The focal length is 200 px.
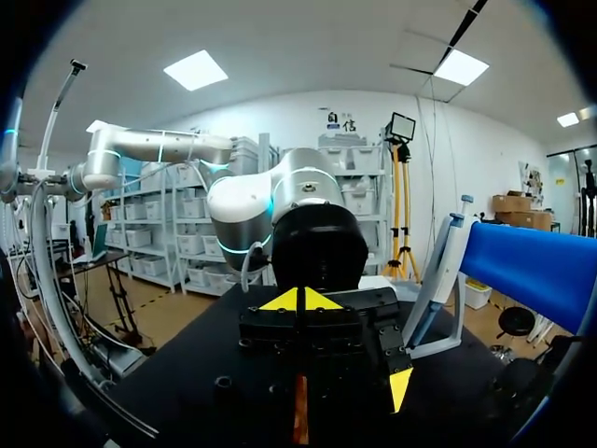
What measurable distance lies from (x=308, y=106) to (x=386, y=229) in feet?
5.907

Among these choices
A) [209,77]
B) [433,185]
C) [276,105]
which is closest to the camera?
[209,77]

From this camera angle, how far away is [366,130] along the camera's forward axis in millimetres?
2211

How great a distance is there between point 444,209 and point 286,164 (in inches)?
104.13

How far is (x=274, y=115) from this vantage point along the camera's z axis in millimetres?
2340

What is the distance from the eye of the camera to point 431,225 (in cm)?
214.7

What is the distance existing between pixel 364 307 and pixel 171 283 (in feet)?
8.867

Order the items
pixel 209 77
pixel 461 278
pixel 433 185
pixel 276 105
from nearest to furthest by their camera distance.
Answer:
pixel 461 278 → pixel 209 77 → pixel 433 185 → pixel 276 105

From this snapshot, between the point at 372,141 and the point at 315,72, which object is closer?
the point at 315,72

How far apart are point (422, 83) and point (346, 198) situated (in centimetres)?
196.2

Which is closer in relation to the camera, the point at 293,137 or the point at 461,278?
the point at 461,278

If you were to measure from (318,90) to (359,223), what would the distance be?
184.5 centimetres

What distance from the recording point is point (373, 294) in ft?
0.480

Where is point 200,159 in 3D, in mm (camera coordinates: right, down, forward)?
(-329, -190, 552)

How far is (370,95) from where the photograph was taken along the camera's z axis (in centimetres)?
217.4

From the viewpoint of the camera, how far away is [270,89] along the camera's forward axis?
7.140 feet

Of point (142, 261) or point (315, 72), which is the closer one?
point (315, 72)

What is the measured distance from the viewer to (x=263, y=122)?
7.751 feet

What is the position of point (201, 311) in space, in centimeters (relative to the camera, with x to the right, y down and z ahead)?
(-105.7, 97.7, 170.8)

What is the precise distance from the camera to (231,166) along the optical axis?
1884 mm

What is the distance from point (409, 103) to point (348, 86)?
91.2cm

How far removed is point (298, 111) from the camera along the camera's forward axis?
230.0cm

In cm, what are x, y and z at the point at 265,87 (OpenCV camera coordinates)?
(-48.4, -170.7, 212.7)
